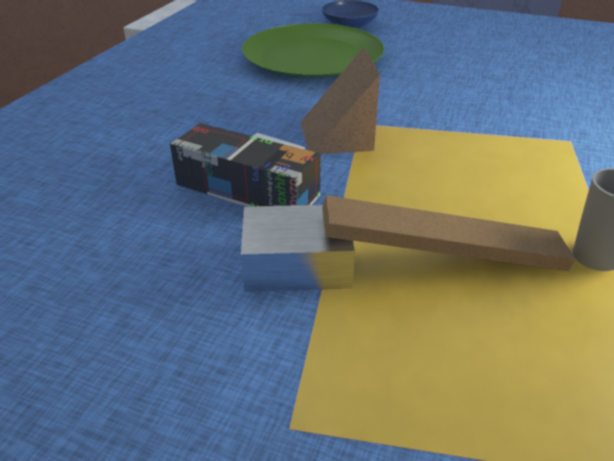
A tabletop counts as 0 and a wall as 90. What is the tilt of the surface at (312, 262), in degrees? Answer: 90°
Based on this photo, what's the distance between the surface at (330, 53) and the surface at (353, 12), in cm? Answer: 21.0 cm
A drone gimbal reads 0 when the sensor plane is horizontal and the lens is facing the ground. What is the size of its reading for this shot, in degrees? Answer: 52°
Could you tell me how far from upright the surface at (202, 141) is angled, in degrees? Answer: 90°
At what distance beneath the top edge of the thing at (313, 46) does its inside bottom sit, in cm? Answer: 1.6 cm
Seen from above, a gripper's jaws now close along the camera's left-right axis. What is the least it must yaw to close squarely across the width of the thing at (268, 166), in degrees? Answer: 63°
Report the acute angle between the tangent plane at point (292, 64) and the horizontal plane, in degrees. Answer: 0°
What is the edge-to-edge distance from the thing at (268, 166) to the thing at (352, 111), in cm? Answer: 7.4 cm
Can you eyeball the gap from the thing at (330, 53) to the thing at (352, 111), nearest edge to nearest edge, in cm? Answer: 11.4 cm
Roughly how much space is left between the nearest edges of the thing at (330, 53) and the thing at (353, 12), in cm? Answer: 1.4 cm
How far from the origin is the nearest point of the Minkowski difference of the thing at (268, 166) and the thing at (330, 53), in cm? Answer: 25.4 cm
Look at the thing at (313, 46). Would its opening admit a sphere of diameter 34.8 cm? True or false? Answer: false
